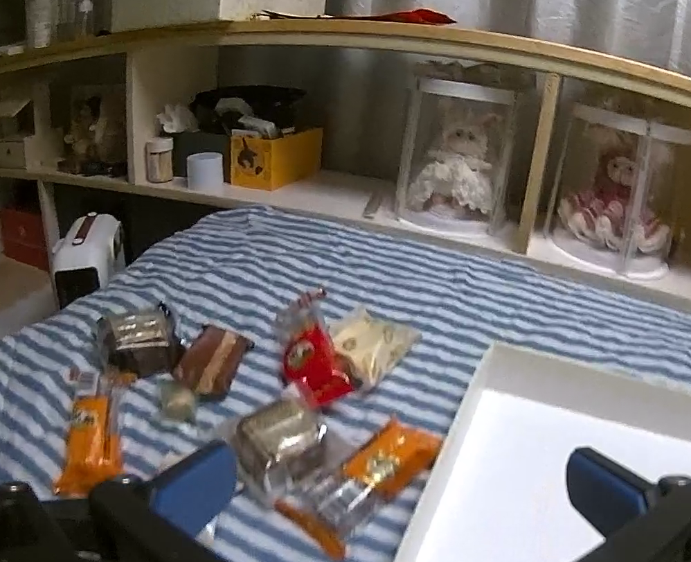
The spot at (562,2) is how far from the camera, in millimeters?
about 771 mm

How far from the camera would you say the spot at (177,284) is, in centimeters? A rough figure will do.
about 57 cm

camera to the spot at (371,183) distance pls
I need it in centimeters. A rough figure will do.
about 95 cm

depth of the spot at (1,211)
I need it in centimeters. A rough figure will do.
about 122 cm

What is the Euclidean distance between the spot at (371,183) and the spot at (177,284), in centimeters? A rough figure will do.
about 49 cm

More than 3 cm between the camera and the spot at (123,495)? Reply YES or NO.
YES

